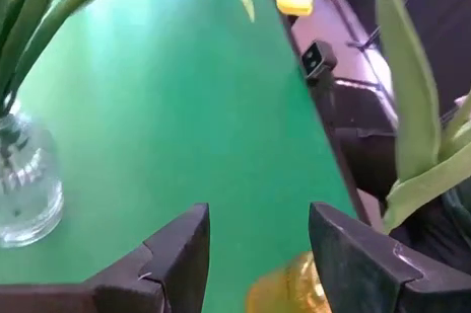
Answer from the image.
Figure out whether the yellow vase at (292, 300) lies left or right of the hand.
right
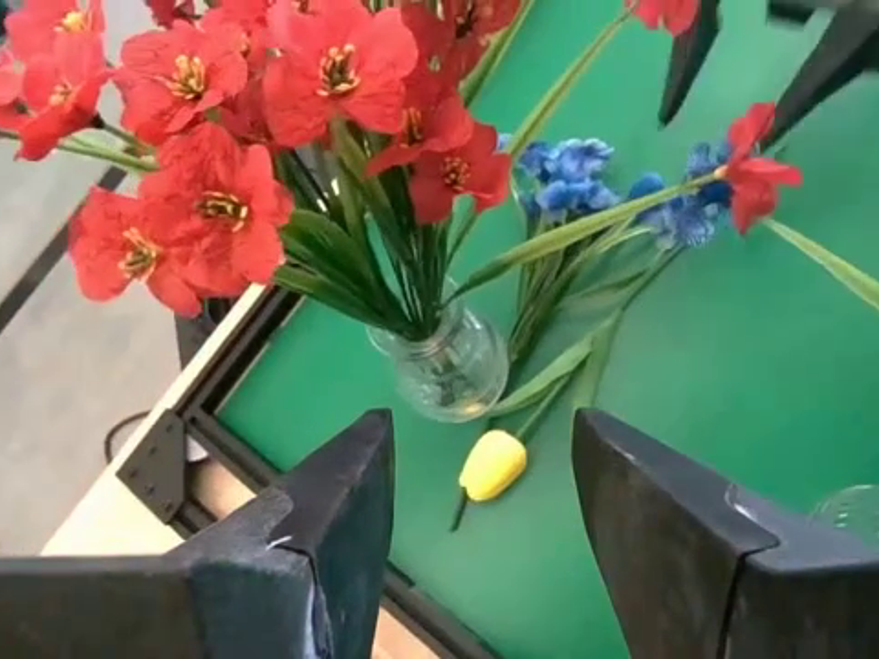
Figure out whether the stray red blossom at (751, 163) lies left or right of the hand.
right
